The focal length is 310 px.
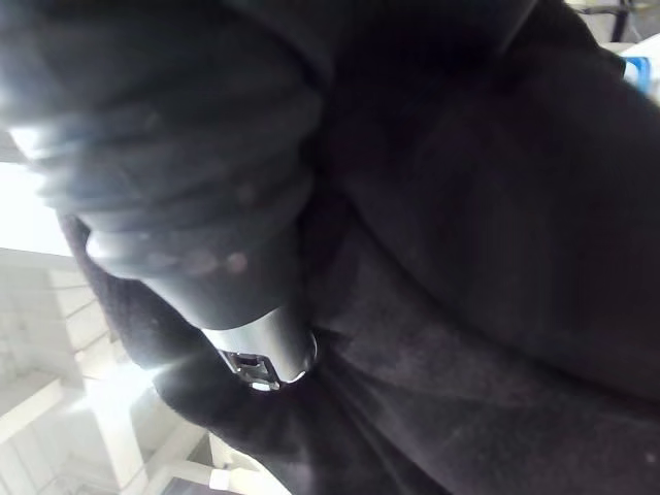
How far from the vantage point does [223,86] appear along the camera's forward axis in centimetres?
7.6

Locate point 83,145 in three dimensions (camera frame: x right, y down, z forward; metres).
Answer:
(-0.049, -0.023, 0.063)

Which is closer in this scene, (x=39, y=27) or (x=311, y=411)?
(x=39, y=27)

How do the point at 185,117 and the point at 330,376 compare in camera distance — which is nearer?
the point at 185,117

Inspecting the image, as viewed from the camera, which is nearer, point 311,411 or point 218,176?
point 218,176

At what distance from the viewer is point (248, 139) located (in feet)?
0.24

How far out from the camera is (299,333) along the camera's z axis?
99mm

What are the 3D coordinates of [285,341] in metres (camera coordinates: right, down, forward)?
(-0.012, 0.026, 0.098)

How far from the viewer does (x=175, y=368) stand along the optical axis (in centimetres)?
10.8

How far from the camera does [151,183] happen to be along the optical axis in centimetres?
6.7

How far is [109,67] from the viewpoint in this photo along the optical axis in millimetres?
64

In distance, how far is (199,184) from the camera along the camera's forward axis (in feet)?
0.23

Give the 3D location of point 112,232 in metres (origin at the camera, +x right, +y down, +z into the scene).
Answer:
(-0.052, -0.007, 0.077)

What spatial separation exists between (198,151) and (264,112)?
35 mm

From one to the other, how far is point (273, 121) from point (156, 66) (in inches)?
1.20

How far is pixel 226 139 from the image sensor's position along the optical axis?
0.07 m

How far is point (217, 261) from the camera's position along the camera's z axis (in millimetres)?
83

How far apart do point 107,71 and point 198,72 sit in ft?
0.07

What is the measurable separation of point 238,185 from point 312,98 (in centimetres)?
3.0

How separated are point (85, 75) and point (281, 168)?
4.7 cm
